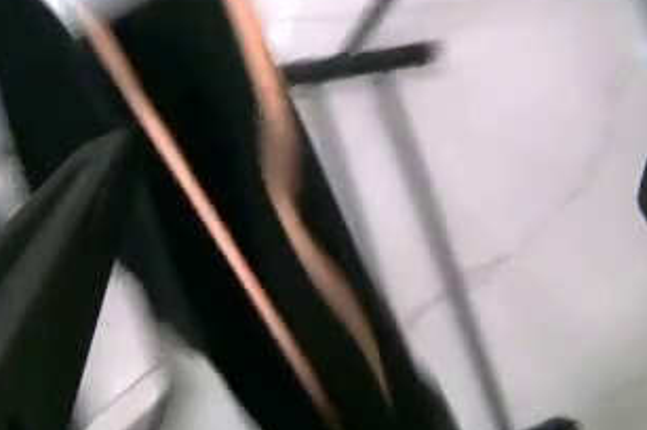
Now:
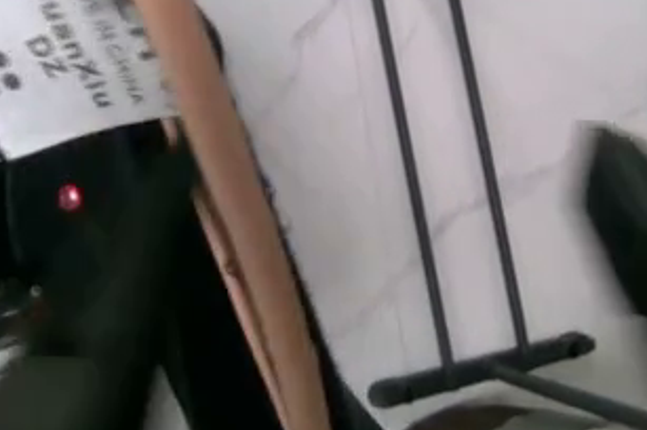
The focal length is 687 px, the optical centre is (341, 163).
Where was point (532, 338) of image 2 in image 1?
[516, 428]
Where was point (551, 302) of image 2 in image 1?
[528, 392]
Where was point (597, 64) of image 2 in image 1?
[536, 150]
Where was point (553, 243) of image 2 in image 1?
[522, 329]
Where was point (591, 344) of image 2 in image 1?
[574, 428]
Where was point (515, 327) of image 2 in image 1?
[497, 421]
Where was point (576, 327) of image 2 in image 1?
[558, 413]
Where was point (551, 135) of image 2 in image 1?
[503, 223]
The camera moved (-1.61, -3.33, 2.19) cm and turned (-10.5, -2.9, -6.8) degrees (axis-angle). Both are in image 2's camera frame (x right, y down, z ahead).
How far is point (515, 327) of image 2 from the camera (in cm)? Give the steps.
Same point in image 1: (497, 421)
Lens distortion: small
Corrected for the turn = (497, 421) rotated by (10.5, 2.9, 6.8) degrees = (502, 305)
Shift in y = 305 - 327 = -22 px
Pixels from centre = 305 - 163 = 142 px
Depth = (focal length * move down - pixels from centre * move ahead) / shift = (687 * (-3.33) - 142 * 2.19) / (-22) = (-2287.71 - 310.98) / (-22) = -2598.69 / (-22) = 118.1 cm
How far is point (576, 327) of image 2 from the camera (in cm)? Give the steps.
Same point in image 1: (558, 413)
Lens distortion: small
Corrected for the turn = (558, 413) rotated by (10.5, 2.9, 6.8) degrees = (562, 306)
Shift in y = 306 - 327 = -21 px
Pixels from centre = 306 - 163 = 143 px
Depth = (focal length * move down - pixels from centre * move ahead) / shift = (687 * (-3.33) - 143 * 2.19) / (-21) = (-2287.71 - 313.17) / (-21) = -2600.88 / (-21) = 123.9 cm
